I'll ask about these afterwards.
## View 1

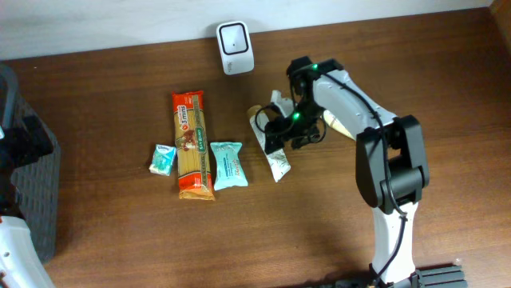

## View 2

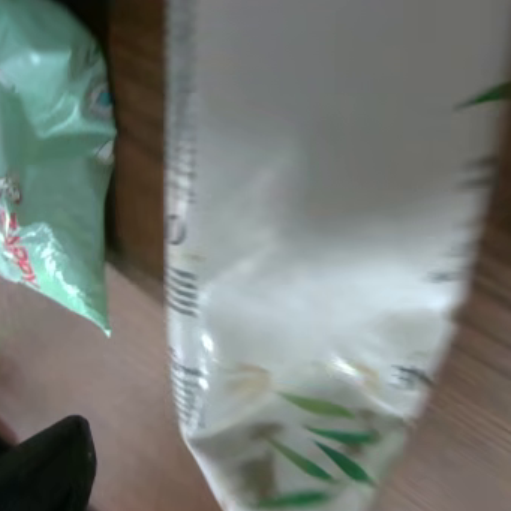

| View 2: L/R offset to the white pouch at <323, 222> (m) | 0.005 to the right |
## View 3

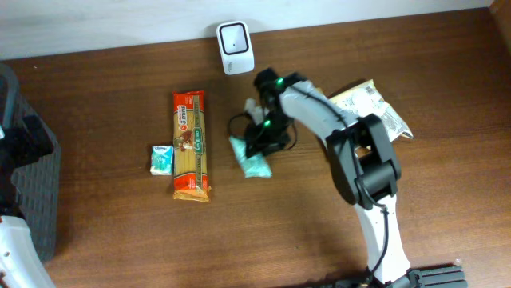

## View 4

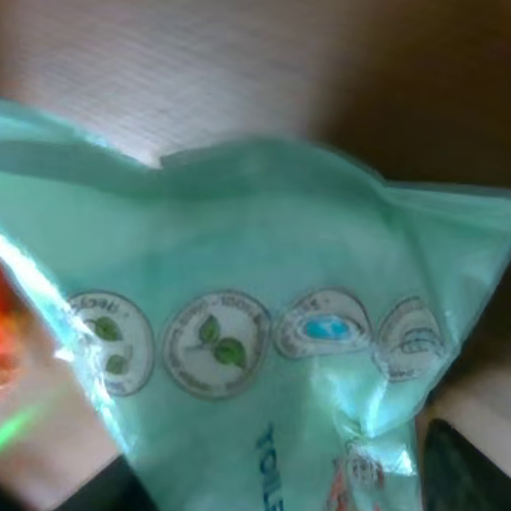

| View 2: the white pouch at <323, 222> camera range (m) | 0.128 |
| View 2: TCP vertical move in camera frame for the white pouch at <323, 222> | up |
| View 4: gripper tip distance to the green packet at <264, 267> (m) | 0.044 |
